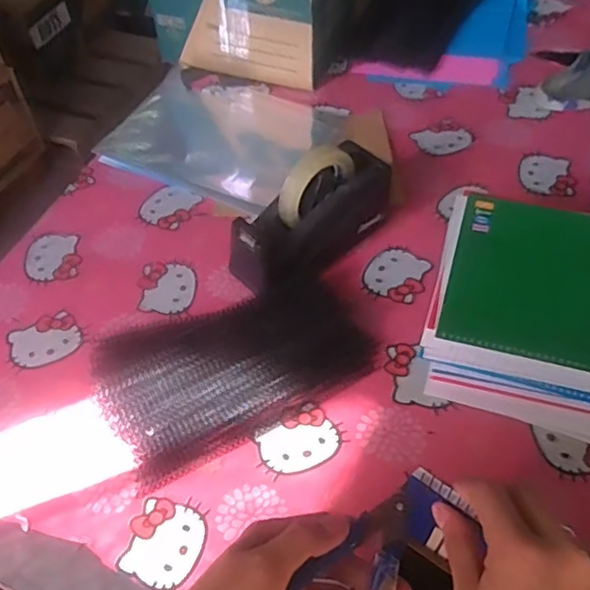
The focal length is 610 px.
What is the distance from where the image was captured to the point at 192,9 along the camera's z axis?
988 millimetres

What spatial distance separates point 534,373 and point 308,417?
226mm

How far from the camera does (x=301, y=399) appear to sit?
0.643m

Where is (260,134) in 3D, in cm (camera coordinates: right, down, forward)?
(-5.9, -26.4, 104.3)

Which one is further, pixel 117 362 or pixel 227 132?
pixel 227 132

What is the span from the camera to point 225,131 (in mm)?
1047

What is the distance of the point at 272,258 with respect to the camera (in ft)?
2.367

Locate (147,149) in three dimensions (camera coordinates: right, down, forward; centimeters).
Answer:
(-24.1, -23.6, 101.4)

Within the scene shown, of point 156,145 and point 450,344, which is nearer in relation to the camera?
point 450,344

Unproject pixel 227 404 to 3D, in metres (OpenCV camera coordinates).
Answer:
(-0.071, 0.114, 0.628)

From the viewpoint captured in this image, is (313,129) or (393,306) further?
(313,129)

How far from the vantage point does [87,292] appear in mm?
758

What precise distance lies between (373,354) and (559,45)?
0.703 m

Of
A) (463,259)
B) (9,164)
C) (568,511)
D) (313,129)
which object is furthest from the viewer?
(9,164)

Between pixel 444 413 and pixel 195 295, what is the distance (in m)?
0.321

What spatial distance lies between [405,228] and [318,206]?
0.469 feet

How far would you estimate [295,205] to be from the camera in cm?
71.1

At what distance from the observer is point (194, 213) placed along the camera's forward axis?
0.840 meters

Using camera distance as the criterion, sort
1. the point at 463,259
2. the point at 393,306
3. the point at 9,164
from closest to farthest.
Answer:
the point at 463,259 → the point at 393,306 → the point at 9,164

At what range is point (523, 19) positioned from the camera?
111.7 centimetres

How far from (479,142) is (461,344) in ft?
1.398

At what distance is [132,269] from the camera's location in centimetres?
77.2

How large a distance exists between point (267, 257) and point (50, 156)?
1706 millimetres
